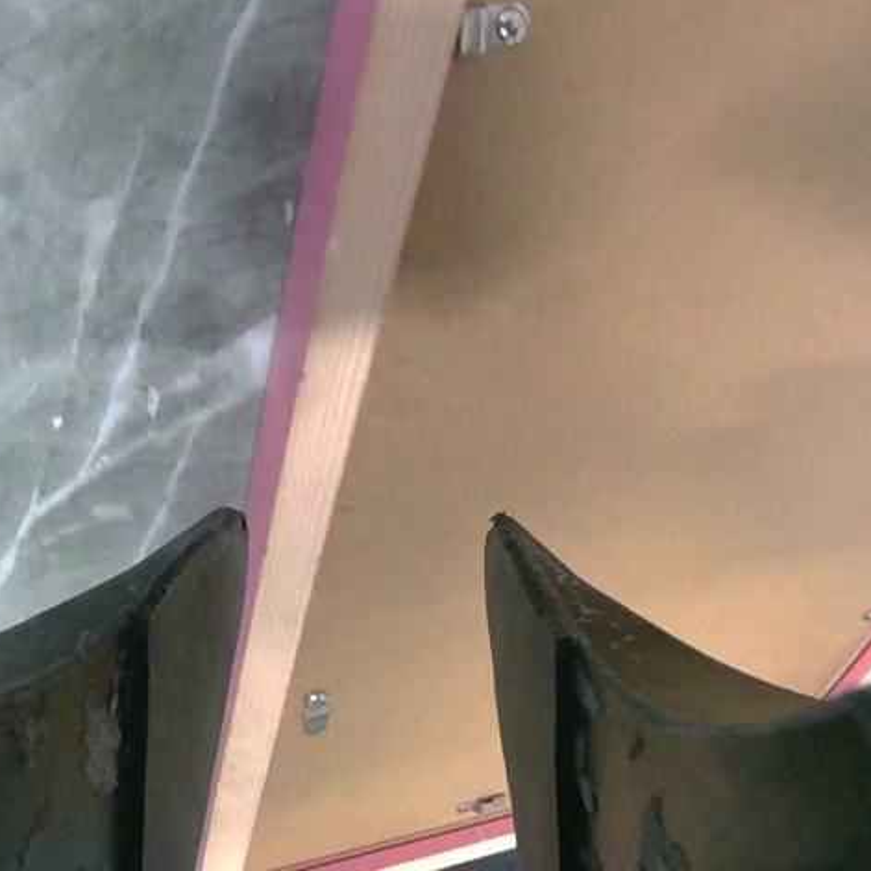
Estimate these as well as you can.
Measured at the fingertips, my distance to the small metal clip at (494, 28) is 9.6 cm.
